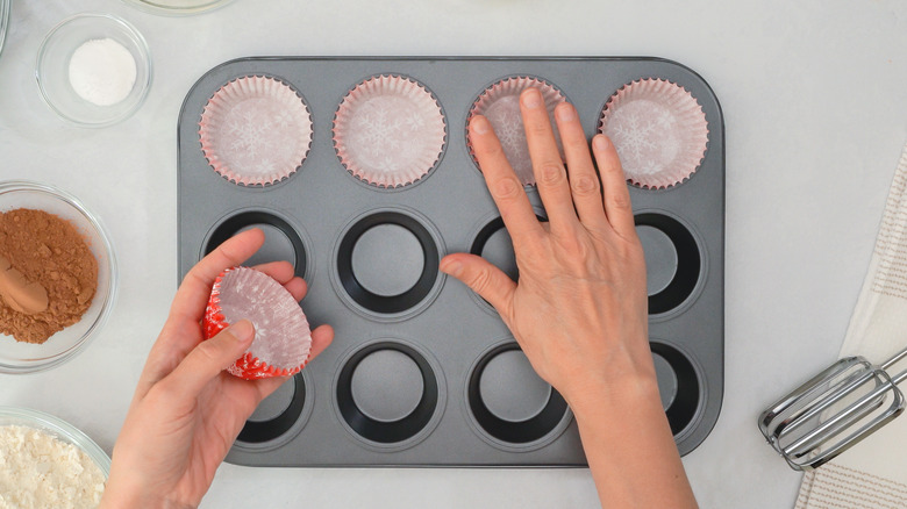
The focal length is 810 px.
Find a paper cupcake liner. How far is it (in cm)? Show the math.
Location: (255, 130)
Endpoints: (199, 134), (311, 128)
Apparent span = sqrt((311 - 199)^2 + (134 - 128)^2) = 112 px
Physical span ≈ 7.2 cm
Distance = focal length * physical span / apparent span = 810 * 7.2 / 112 = 52.1 cm
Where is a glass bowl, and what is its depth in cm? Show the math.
Location: (61, 69)
Endpoints: (48, 105), (134, 27)
Apparent span = sqrt((134 - 48)^2 + (105 - 27)^2) = 116 px
Physical span ≈ 7.7 cm
Distance = focal length * physical span / apparent span = 810 * 7.7 / 116 = 53.8 cm
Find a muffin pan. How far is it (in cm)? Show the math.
Location: (397, 285)
Endpoints: (178, 215), (722, 317)
Apparent span = sqrt((722 - 178)^2 + (317 - 215)^2) = 553 px
Physical span ≈ 34.8 cm
Distance = focal length * physical span / apparent span = 810 * 34.8 / 553 = 51.0 cm
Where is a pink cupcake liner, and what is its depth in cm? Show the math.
Location: (388, 131)
Endpoints: (334, 137), (444, 124)
Apparent span = sqrt((444 - 334)^2 + (137 - 124)^2) = 111 px
Physical span ≈ 7.2 cm
Distance = focal length * physical span / apparent span = 810 * 7.2 / 111 = 52.5 cm
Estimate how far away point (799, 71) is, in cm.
54.4
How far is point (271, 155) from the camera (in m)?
0.520
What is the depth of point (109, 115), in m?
0.536
